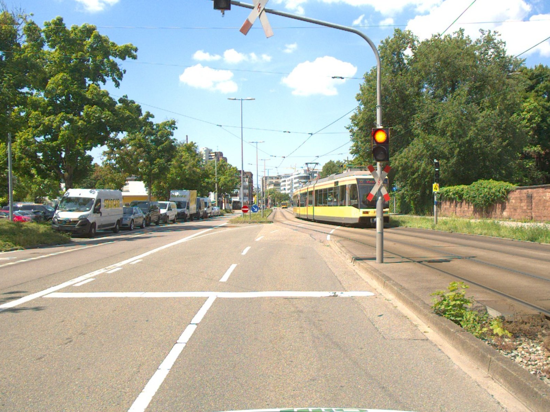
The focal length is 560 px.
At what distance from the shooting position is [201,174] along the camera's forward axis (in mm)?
73698

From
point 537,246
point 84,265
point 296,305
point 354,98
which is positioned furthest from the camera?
point 354,98

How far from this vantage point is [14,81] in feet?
78.8

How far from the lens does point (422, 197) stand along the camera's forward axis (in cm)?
5334

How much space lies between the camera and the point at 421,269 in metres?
11.4

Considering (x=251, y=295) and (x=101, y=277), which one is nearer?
(x=251, y=295)

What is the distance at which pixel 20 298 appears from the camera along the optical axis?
9200 mm

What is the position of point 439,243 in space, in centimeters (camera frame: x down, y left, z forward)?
(121, -555, 1859)

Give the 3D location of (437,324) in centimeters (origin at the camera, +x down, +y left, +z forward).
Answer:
(139, -200, 675)

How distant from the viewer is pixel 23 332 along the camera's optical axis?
6675 mm

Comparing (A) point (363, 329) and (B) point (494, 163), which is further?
(B) point (494, 163)

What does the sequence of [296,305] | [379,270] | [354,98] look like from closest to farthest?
[296,305], [379,270], [354,98]

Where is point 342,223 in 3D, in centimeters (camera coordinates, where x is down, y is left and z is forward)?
(107, -436, 3547)

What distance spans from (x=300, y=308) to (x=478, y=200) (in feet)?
110

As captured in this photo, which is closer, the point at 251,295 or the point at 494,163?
the point at 251,295

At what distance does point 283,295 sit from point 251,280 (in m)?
2.00

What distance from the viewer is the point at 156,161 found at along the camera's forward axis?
53994 millimetres

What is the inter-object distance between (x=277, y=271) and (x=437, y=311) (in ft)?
18.9

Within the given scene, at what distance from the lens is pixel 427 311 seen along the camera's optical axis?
7.28m

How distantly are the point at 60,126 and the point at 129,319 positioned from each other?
26.1 meters

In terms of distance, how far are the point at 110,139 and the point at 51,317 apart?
1316 inches

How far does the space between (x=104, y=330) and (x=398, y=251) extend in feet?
35.5

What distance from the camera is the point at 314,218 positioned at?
44425 millimetres
